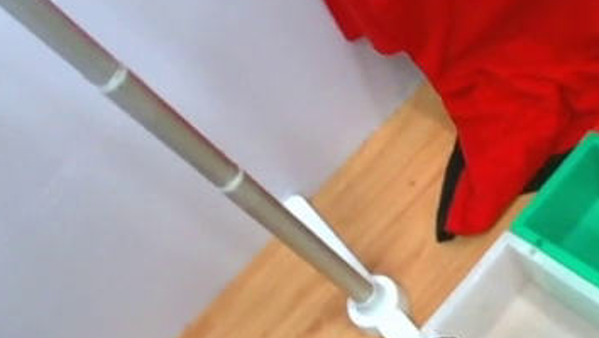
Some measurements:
> What distance separates pixel (95,218) from the camera (centimeters)? Leave out the unit.
74.7
> Estimate how far from the lens pixel (376,48) is. (Unit: centimeters) Leave out the unit.
77.4
> Give me the depth of pixel (122,100). (Unit: centimeters) Leave out the unit.
48.2
> What's farther from the viewpoint: pixel (268,207) or pixel (515,61)?
pixel (515,61)
> What's the range from the camera to pixel (459,117) (centimeters)? Leave out the unit.
78.4
> Camera-to-pixel (450,51) range (centimeters)? Leave out the unit.
77.3
> Any idea how far pixel (515,61) is from pixel (450,51) (centimeters)? Leave out the unit.
6.9
